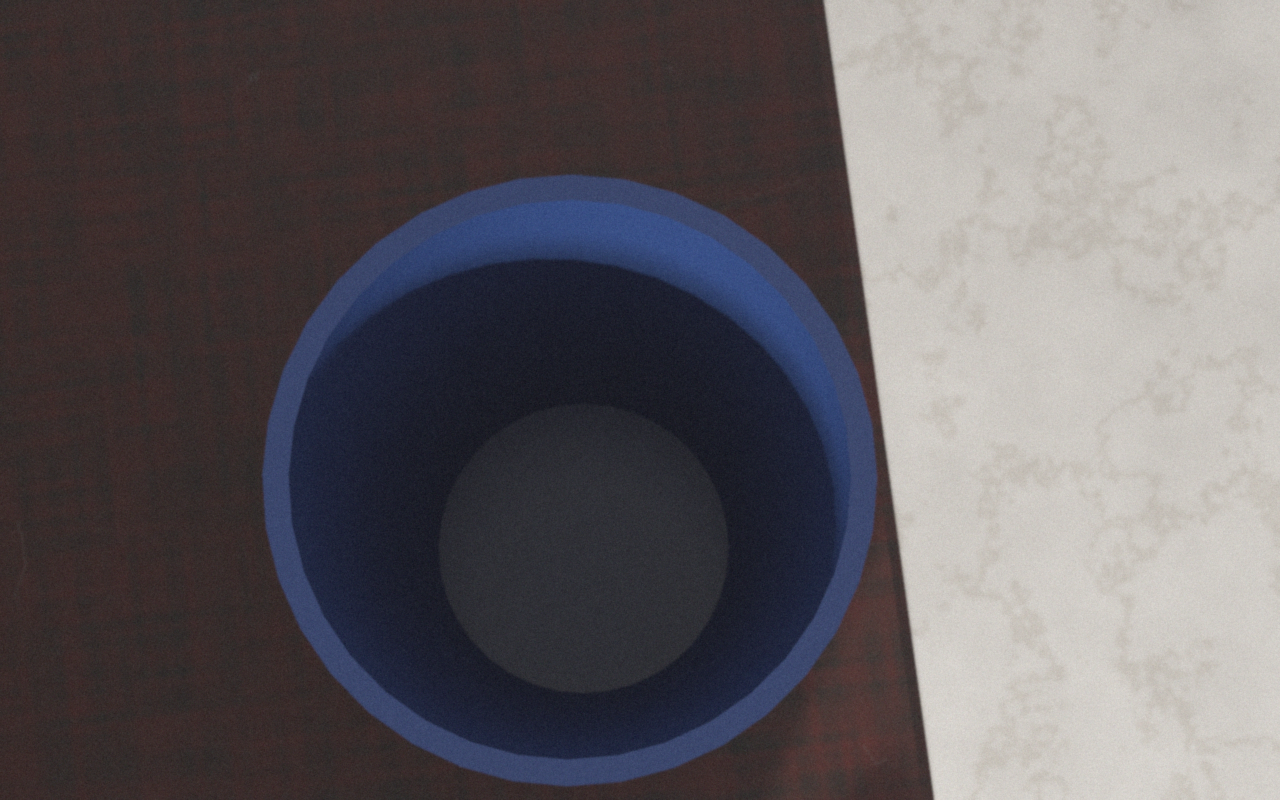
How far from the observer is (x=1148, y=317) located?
1.380 metres

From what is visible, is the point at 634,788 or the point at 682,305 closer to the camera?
the point at 682,305

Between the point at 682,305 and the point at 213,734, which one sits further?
the point at 213,734

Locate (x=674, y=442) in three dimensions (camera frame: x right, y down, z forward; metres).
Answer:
(0.005, 0.006, 0.434)

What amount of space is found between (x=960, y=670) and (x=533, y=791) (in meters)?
0.944

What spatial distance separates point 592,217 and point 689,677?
0.258ft

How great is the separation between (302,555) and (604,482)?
0.108 m

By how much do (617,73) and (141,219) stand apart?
77mm

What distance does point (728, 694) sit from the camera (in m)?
0.341

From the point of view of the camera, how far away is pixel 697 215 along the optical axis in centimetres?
33.5

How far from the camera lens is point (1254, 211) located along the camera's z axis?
138.7 cm

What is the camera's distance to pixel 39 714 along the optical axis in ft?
1.419

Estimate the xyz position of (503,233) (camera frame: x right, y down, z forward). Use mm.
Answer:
(-16, -20, 344)

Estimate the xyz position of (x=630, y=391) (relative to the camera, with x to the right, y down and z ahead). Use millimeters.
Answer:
(-1, -1, 422)

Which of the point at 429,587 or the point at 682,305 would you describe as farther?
the point at 429,587

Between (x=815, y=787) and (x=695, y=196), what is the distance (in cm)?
9.3

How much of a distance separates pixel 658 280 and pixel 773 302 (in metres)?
0.027

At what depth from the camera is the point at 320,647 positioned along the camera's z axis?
0.328 metres

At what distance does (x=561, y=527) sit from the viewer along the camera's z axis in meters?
0.432

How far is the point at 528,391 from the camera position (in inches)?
16.58

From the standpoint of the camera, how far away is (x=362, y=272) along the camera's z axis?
13.14 inches

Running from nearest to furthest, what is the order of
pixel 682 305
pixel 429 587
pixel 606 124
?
pixel 682 305
pixel 429 587
pixel 606 124

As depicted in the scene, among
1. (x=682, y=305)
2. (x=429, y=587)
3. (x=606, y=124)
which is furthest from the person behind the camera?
(x=606, y=124)
